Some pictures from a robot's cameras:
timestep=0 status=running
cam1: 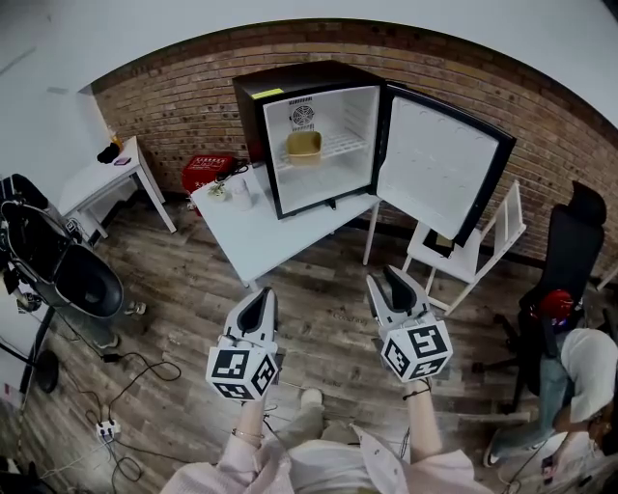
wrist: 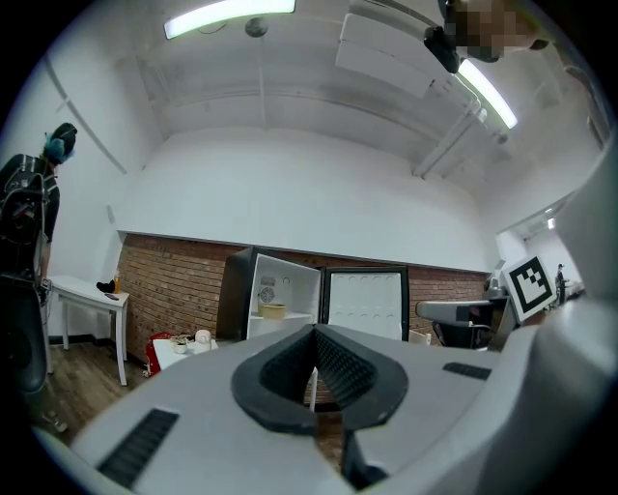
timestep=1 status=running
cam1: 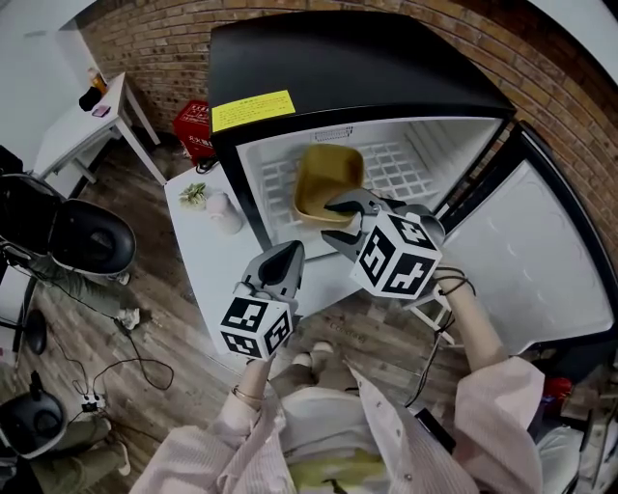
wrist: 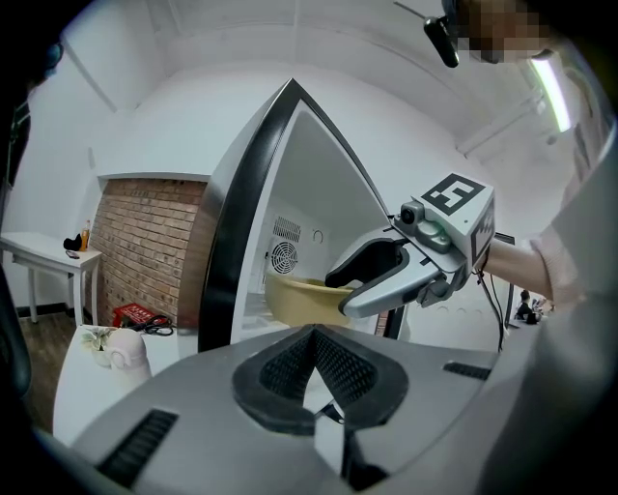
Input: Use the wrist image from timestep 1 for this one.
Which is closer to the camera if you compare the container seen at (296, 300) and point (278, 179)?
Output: container seen at (296, 300)
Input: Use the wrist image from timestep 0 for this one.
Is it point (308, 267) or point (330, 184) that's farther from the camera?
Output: point (330, 184)
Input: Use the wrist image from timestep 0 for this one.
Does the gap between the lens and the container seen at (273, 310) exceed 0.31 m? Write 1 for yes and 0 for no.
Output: 1
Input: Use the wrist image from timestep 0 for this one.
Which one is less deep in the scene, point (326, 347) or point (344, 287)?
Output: point (326, 347)
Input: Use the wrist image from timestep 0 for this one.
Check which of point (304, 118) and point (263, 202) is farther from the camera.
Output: point (304, 118)
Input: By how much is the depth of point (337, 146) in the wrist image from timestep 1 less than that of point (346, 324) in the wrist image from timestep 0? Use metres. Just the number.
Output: 0.470
